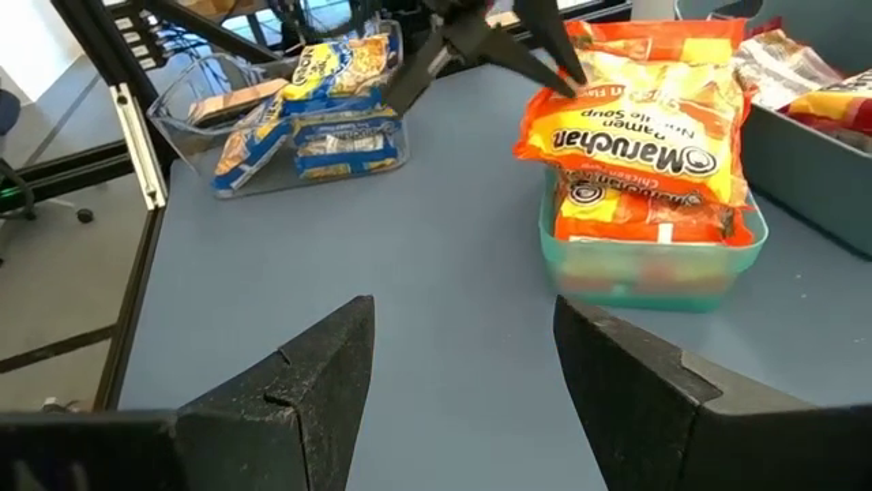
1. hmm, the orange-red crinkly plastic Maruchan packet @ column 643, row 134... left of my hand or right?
Right.
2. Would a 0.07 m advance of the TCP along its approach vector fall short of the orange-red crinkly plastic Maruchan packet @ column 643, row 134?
Yes
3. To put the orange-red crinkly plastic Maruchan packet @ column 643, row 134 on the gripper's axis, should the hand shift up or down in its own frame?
Up.
